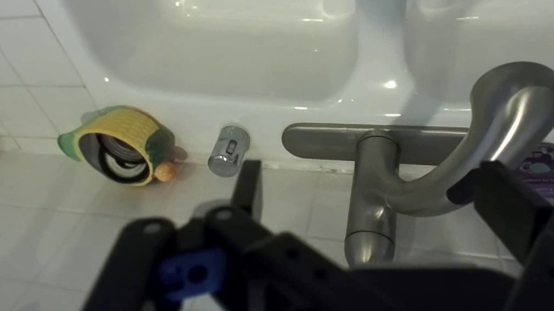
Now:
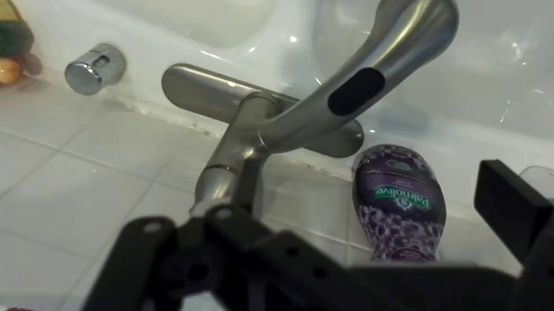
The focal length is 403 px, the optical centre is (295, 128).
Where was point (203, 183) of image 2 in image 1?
[350, 248]
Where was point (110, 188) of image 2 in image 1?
hidden
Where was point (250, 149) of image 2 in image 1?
[380, 209]
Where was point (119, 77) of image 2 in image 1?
[247, 147]
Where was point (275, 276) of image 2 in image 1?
on the gripper
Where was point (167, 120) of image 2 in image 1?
[296, 168]
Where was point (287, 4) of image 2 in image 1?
[372, 43]
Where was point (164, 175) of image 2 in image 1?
[311, 228]
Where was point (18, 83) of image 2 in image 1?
[175, 174]
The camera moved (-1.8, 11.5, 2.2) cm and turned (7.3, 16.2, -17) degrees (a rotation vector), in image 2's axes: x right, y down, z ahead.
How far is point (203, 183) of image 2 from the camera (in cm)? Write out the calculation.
Same point in image 1: (350, 248)
Lens distortion: small
Corrected for the turn = (350, 248) rotated by (-7.3, -16.2, 17) degrees = (189, 303)
Shift in y = 303 - 183 = 120 px
Pixels from centre = 303 - 128 = 175 px
Depth = (focal length * move down - pixels from centre * move ahead) / shift = (403 * 11.5 - 175 * 2.2) / 120 = (4634.5 - 385) / 120 = 4249.5 / 120 = 35.4 cm
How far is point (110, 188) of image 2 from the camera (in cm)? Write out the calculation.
Same point in image 1: hidden, so can't triangulate
Depth by eye ~ 41.2 cm
